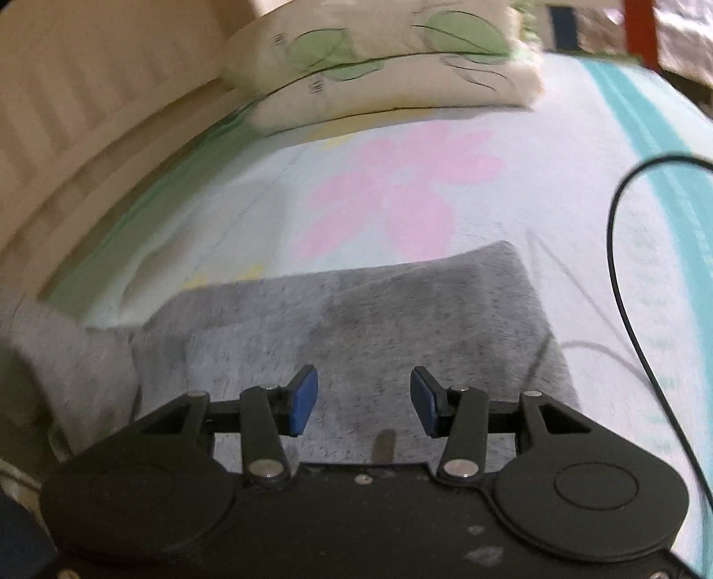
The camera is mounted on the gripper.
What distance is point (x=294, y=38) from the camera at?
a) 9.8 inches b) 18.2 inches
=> b
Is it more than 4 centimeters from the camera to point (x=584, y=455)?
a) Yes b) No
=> a
